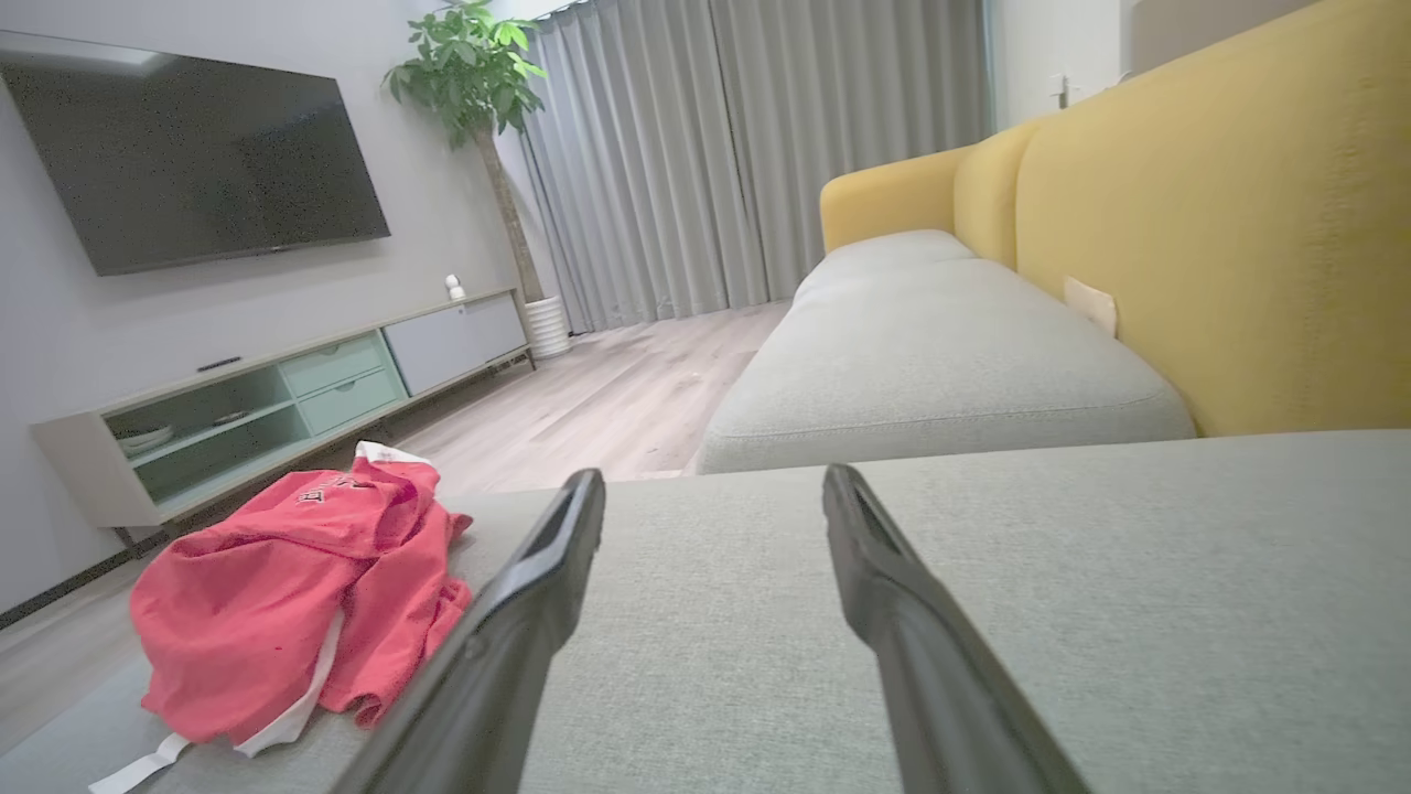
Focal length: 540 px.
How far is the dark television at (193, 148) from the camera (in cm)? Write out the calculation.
Real span ≈ 74.2 cm
Endpoints: (180, 57), (209, 259)
Apparent span = √((209 - 180)² + (259 - 57)²) = 204 px
Distance = focal length · real span / apparent span = 540 · 74.2 / 204 = 196.4 cm
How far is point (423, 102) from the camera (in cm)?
301.0
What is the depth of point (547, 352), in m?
3.50
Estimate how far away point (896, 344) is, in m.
0.77
